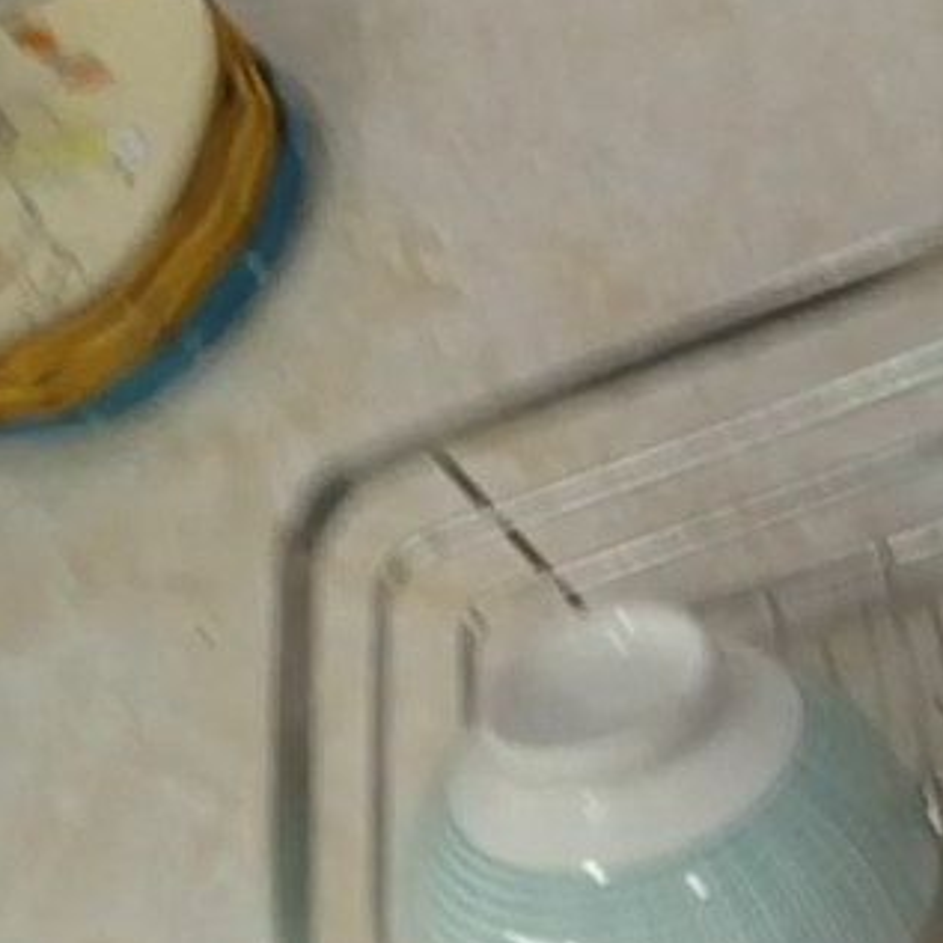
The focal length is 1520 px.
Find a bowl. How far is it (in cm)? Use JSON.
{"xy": [661, 807], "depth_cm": 26.0}
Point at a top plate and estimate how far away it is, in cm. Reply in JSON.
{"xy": [40, 150], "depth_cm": 60.0}
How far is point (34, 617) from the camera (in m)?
0.53
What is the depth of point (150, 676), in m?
0.48
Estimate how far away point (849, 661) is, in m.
0.38
